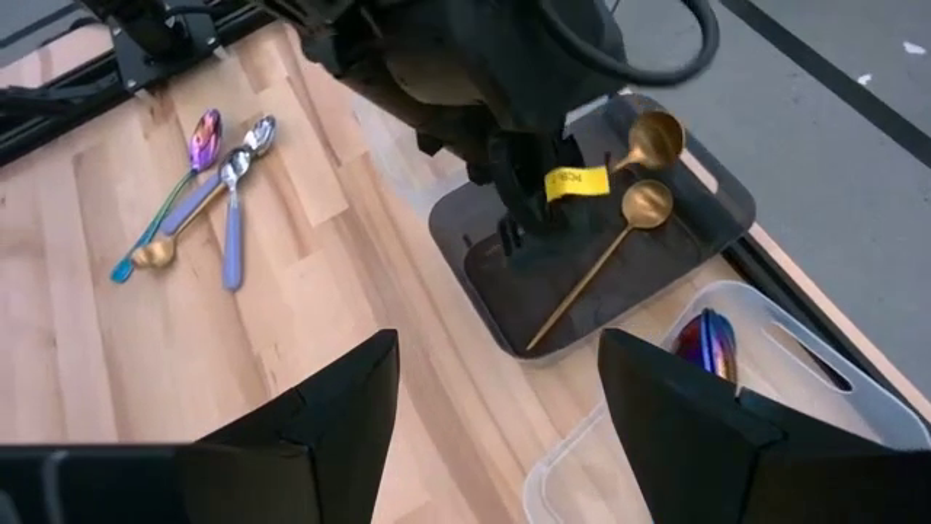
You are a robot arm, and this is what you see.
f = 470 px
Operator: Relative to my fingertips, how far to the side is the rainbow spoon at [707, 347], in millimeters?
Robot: 155 mm to the right.
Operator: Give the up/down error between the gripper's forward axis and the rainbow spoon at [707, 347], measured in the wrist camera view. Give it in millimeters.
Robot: 106 mm down.
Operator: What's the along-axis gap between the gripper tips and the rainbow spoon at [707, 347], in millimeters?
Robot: 178 mm.
